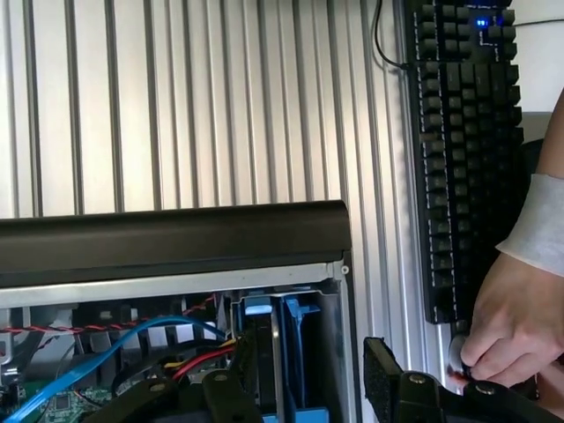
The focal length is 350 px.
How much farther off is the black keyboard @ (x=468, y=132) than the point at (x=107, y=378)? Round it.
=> That's about 0.11 m.
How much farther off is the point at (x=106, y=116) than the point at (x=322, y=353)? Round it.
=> That's about 0.10 m.
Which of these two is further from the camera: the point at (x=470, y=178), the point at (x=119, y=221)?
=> The point at (x=470, y=178), it's more distant.
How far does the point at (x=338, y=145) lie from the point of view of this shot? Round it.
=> About 0.39 m.
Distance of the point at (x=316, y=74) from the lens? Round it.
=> Approximately 0.39 m.
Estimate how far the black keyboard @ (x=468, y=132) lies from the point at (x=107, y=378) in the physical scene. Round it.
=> Roughly 0.41 m in a straight line.
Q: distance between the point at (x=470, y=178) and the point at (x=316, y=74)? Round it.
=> They're about 0.20 m apart.
